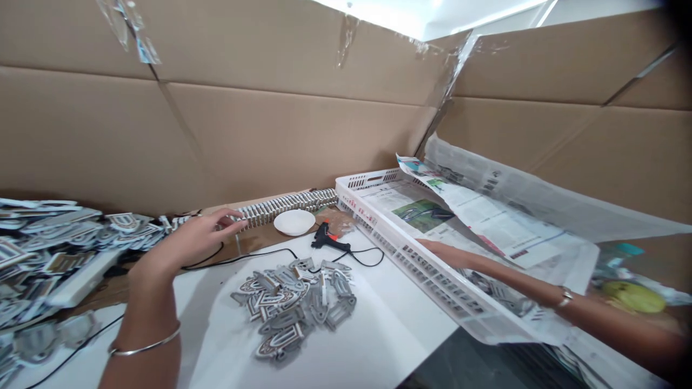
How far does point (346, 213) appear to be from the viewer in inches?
22.73

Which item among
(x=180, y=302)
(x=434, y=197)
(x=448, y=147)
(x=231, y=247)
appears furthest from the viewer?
(x=434, y=197)

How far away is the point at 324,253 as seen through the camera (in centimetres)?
46.7

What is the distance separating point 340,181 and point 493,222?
47.3 cm

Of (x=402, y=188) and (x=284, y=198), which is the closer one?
(x=284, y=198)

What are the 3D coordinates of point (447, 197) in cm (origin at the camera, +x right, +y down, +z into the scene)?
(33.3, 1.6, 51.9)

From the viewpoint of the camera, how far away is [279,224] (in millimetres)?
495

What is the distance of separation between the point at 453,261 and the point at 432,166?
20.82 inches

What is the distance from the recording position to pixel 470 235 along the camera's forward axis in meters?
0.517

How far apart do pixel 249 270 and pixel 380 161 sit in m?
0.658

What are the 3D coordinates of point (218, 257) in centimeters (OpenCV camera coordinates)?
(-30.3, 21.5, 42.6)

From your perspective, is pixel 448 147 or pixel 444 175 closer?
pixel 448 147

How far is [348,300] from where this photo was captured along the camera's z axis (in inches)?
14.03

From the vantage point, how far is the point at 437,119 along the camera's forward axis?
68.3cm

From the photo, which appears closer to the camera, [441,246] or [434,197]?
[441,246]

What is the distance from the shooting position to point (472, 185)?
0.602 meters

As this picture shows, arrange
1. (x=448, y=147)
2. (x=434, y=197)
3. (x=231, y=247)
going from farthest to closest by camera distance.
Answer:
1. (x=434, y=197)
2. (x=448, y=147)
3. (x=231, y=247)

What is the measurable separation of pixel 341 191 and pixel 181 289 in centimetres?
49.8

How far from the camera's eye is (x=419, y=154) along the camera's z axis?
79.0 cm

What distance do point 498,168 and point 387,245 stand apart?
40.0 cm

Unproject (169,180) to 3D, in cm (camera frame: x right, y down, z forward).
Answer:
(-38.9, -3.9, 39.1)

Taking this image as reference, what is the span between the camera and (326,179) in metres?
0.643

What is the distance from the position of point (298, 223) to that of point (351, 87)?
1.708ft
